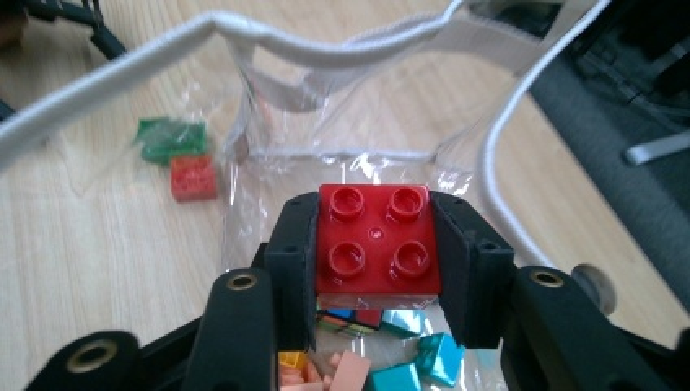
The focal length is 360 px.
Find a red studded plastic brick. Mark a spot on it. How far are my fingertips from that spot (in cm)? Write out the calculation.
Where the fingertips would meet: pixel (372, 216), depth ~ 11.2 cm
Red studded plastic brick: pixel (192, 171), depth ~ 27.8 cm
Ahead = object depth - fingertip depth = 27.8 - 11.2 = 16.6 cm
Right of the fingertips ~ -12.8 cm
Down from the fingertips ~ -2.5 cm
Straight-line distance = sqrt(ahead**2 + right**2 + down**2) = sqrt(16.6**2 + (-12.8)**2 + (-2.5)**2) = 21.1 cm
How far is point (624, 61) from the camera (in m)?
1.656
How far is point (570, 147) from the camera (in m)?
1.356
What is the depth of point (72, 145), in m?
0.285
